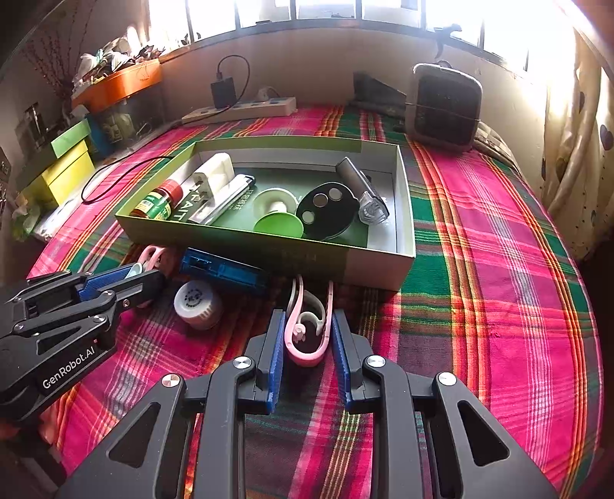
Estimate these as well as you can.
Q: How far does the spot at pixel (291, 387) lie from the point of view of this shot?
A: 11.0 cm
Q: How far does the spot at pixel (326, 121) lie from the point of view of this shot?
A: 36.1 cm
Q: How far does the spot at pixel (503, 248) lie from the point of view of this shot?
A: 16.1 cm
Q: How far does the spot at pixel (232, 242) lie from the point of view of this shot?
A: 14.2 cm
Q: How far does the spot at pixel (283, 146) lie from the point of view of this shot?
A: 23.2 cm
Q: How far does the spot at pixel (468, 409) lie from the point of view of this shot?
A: 5.0 cm
